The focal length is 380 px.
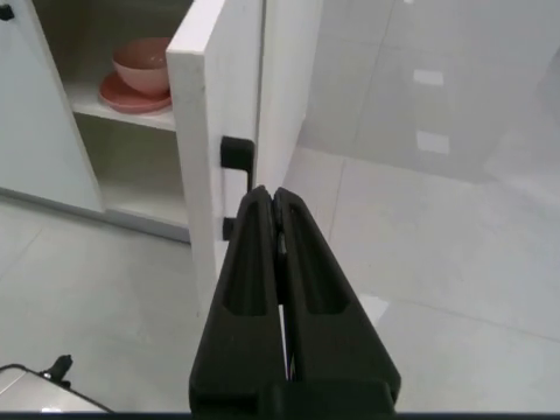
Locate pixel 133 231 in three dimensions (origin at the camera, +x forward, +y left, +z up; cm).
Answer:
(99.5, 39.8, -5.9)

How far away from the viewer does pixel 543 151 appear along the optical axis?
1380 millimetres

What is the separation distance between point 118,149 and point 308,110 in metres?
0.624

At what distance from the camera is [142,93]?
711mm

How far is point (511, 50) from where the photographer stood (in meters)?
1.043

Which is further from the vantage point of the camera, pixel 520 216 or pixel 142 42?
pixel 520 216

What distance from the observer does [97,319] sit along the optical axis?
83.9 cm

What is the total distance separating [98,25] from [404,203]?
3.164 feet

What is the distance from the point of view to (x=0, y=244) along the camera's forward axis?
94.0cm

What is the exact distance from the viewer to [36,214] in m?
1.007

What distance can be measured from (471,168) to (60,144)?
1.195 meters

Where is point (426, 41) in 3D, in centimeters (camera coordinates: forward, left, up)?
(105.6, -39.0, 45.4)

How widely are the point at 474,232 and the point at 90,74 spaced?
1069 mm

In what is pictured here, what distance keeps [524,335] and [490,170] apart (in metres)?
0.559

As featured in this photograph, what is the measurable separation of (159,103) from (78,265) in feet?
1.634

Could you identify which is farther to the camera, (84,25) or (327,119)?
(327,119)

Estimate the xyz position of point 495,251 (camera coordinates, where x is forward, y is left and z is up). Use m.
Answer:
(1.087, -0.583, -0.114)

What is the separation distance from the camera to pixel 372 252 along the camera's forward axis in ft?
3.417

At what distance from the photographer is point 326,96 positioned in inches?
48.61

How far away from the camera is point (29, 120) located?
770 millimetres

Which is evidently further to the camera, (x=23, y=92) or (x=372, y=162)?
(x=372, y=162)
